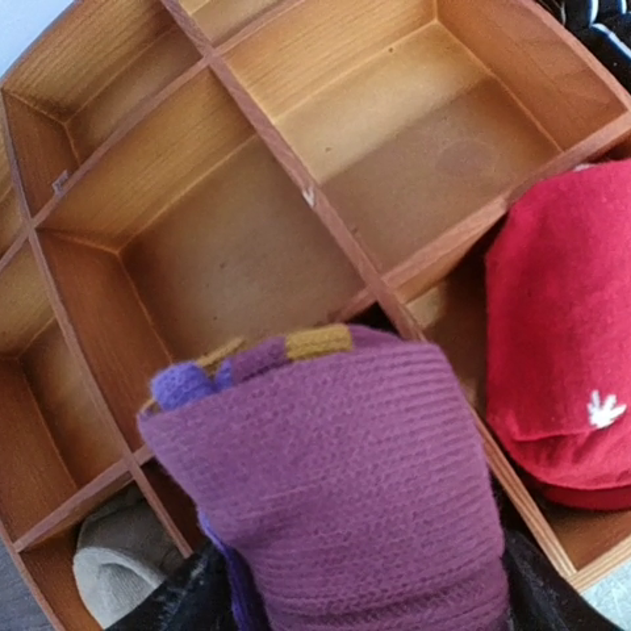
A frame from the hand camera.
Input: For the fingers to point straight at the wooden compartment tray @ (187,176), how much horizontal and vertical travel is needed?
A. left: 2.6 inches, down: 2.9 inches B. right: 2.6 inches, up: 2.9 inches C. left: 2.6 inches, up: 2.9 inches D. right: 2.6 inches, down: 2.9 inches
Output: C
Input: Quick check: fingertips to the wooden compartment tray @ (187,176), along the approach axis, how far?
A. 1.7 inches B. 8.3 inches C. 3.8 inches D. 18.3 inches
Output: C
